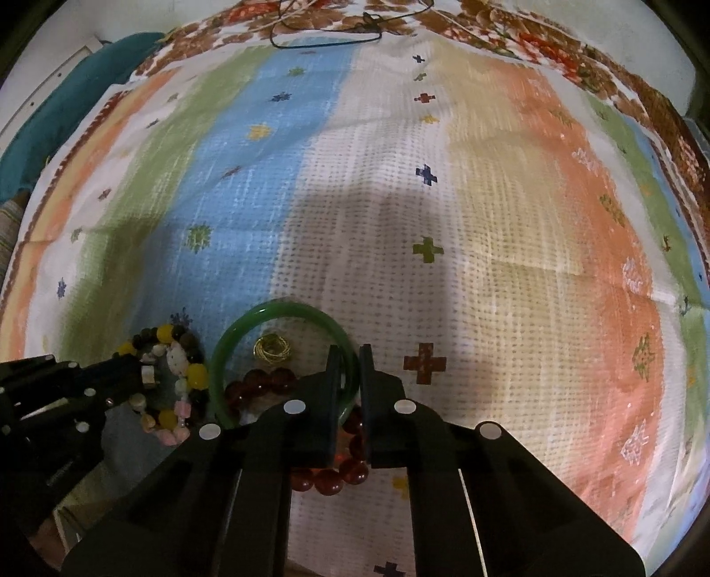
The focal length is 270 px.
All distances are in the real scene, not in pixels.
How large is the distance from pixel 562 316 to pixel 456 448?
0.115m

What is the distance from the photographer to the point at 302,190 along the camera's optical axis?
6.35 inches

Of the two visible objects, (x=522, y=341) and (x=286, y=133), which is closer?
(x=522, y=341)

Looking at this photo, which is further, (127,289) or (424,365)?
(127,289)

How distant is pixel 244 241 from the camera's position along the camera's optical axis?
15.1 cm

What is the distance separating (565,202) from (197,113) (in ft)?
1.204

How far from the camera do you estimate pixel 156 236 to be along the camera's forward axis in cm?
16.1

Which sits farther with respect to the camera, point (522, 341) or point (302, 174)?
point (302, 174)

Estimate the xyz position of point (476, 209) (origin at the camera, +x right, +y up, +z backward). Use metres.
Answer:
(0.075, 0.049, -0.151)

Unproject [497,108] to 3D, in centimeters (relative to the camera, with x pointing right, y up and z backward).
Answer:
(14.5, 18.4, -20.3)

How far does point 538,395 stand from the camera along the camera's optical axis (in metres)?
0.112

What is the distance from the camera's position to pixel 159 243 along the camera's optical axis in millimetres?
158

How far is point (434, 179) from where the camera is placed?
15.8 cm

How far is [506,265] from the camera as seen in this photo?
137 millimetres

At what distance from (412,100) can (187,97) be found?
0.285 metres

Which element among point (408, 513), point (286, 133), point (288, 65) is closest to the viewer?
point (408, 513)

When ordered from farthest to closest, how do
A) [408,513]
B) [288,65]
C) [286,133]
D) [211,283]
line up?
[288,65] → [286,133] → [211,283] → [408,513]

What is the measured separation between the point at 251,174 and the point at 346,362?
14.3 cm

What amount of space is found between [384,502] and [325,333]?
89mm

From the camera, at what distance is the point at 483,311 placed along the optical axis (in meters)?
0.128

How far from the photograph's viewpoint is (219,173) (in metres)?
0.179

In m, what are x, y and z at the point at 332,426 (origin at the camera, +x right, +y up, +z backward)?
(-0.006, -0.040, -0.072)

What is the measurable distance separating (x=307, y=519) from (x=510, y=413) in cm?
11.3
